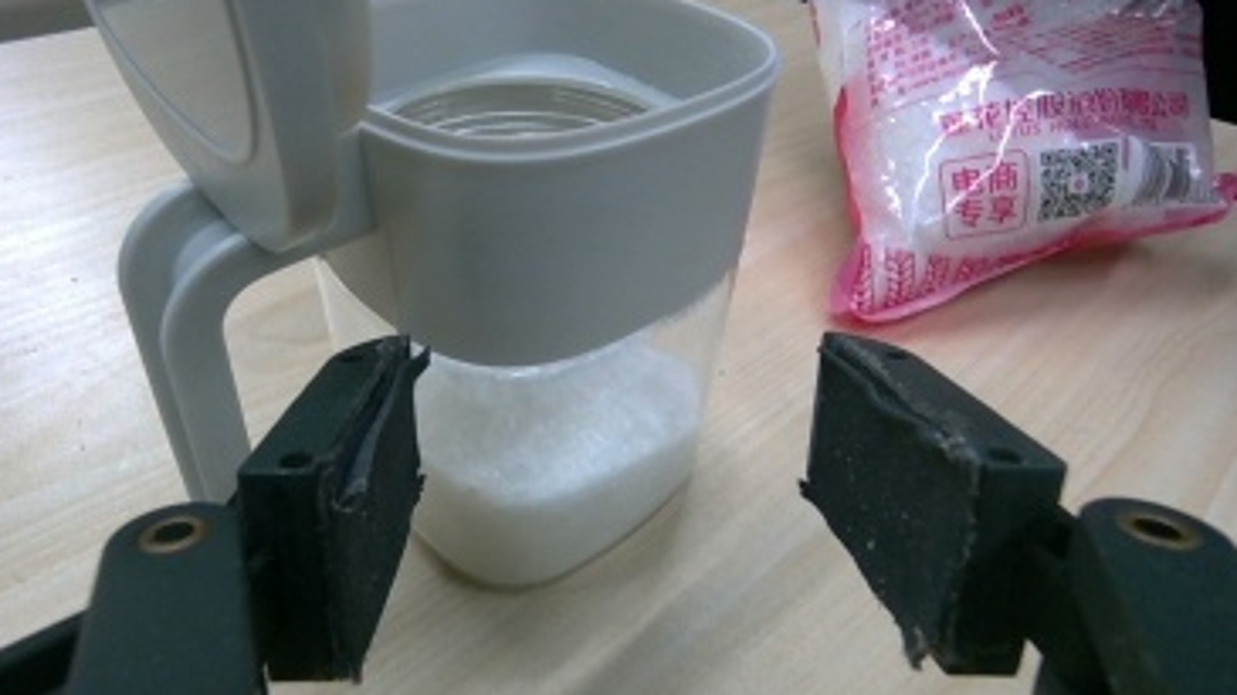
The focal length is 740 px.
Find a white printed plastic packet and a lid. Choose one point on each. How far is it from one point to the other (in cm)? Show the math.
White printed plastic packet: at (1011, 35), depth ≈ 25.3 cm
Lid: at (228, 5), depth ≈ 6.0 cm
Offset in the image plane ≈ 19.9 cm
Depth offset = 25.3 - 6.0 = 19.3 cm
Distance = √(offset in the image plane² + depth offset²) = √(19.9² + 19.3²) = 27.7 cm
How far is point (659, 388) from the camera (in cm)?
14.3
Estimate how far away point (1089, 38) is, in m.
0.25
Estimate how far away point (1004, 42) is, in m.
0.25
